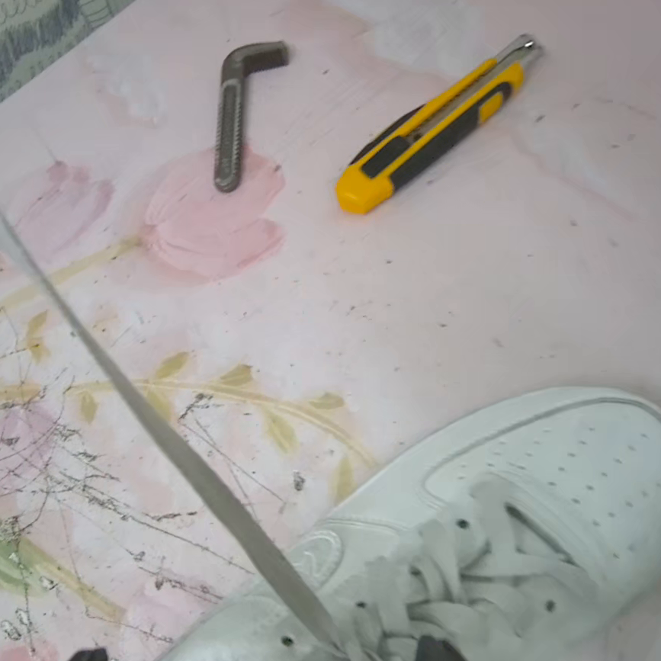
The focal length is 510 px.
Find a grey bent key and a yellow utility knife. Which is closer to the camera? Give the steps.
Grey bent key: pixel (267, 55), depth ≈ 38.7 cm
Yellow utility knife: pixel (435, 125), depth ≈ 32.2 cm
Depths: 32.2 < 38.7
Closer: yellow utility knife
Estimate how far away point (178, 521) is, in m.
0.29
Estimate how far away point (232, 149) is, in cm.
36.3
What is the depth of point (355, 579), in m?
0.18
